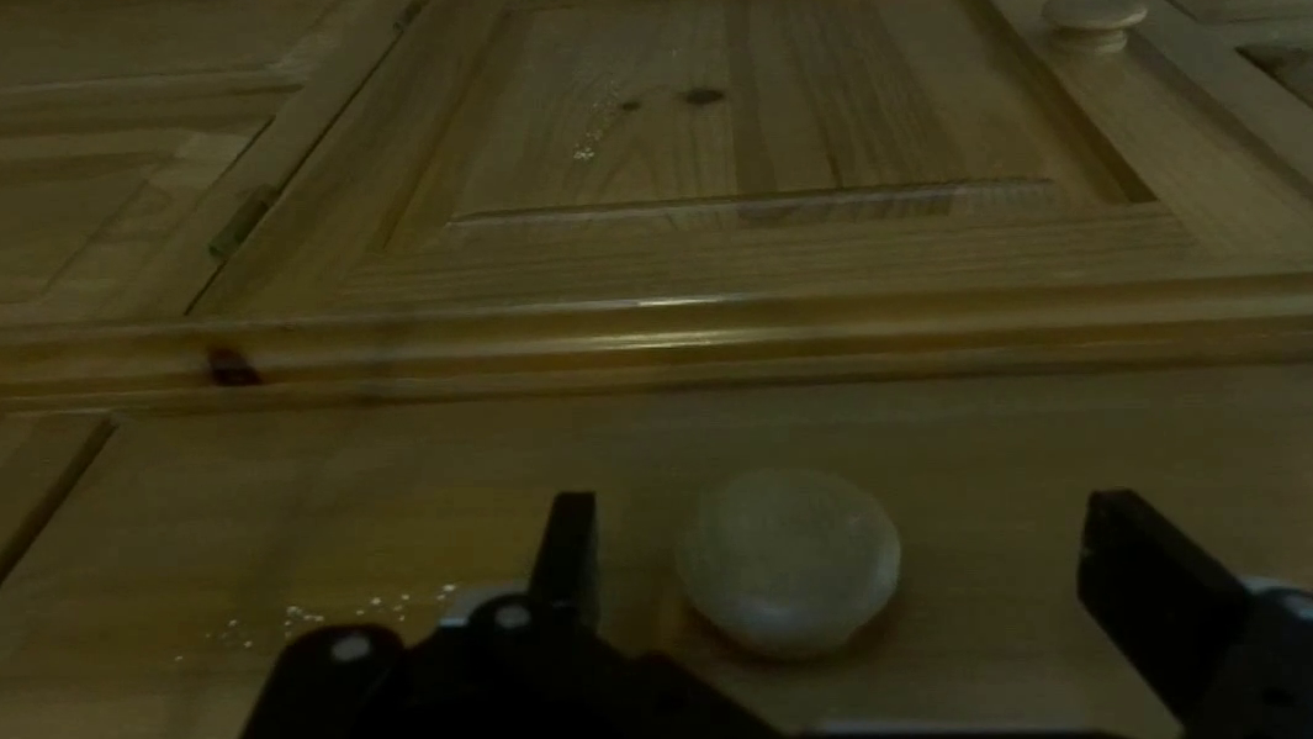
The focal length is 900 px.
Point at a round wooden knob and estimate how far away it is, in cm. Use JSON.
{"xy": [793, 563], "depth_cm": 17.6}
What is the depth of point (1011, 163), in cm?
34.3
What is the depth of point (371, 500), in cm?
22.6
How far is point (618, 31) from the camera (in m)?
0.497
